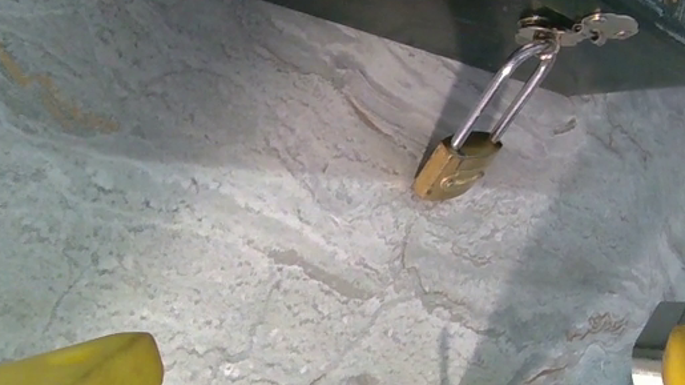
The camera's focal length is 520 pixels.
Q: After turning the picture upside down, would the padlock at (455, 168) end up nearer the bottom edge than the hasp at (612, 25)?
A: No
Q: For the shortest reach from an image edge to the hasp at (612, 25), should the arm enter from the left or right edge?
A: Right
Q: Sweeping the padlock at (455, 168) away from the hasp at (612, 25) means moving it which way in the image, right or left?
A: Left
Q: Trimming the image upward from its lower edge, which of the hasp at (612, 25) or the padlock at (455, 168) is the first to be trimmed off?
A: The padlock
Q: In a per-half count of items, which half's total, left or right, does the padlock at (455, 168) add to?
A: Right
